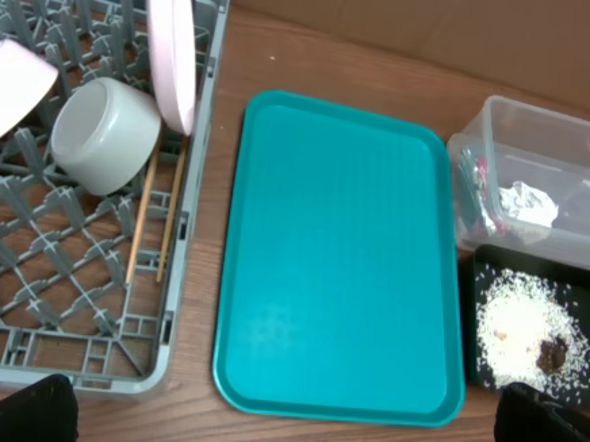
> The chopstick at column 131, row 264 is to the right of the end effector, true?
Nope
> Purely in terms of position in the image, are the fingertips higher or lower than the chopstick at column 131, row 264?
Lower
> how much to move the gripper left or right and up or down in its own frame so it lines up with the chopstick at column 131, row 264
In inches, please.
Left: 6.5 in, then down: 5.9 in
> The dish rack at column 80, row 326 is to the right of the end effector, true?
Nope
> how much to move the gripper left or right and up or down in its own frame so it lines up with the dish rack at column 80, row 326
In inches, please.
Left: 8.2 in, then down: 7.7 in
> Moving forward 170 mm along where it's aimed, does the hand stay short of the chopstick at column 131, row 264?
Yep
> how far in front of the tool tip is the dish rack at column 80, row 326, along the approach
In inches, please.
11.3 in
